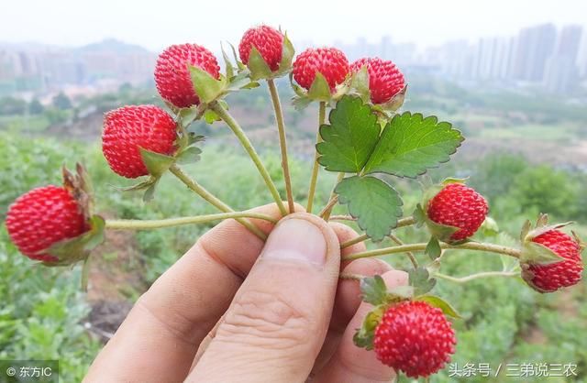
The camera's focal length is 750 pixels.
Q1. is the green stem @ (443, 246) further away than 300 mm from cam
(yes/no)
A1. No

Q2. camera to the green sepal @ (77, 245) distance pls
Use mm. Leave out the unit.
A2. 168

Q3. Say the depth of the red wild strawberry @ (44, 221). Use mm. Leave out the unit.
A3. 167

